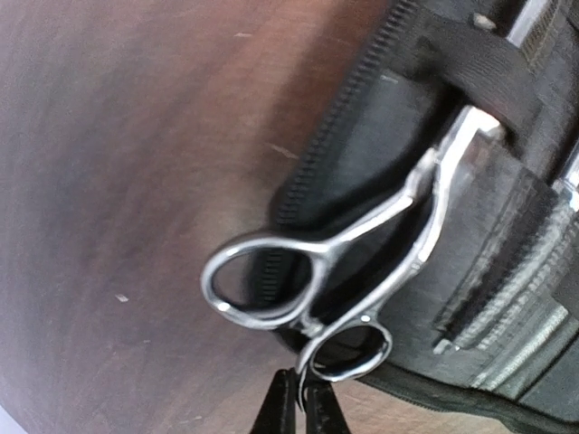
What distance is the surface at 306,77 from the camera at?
7.8 cm
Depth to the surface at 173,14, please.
7.6 cm
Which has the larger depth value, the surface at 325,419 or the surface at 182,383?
The surface at 182,383
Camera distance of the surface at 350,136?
7.5 cm
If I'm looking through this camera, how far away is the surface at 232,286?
9.9 cm
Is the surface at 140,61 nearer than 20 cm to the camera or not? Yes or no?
Yes
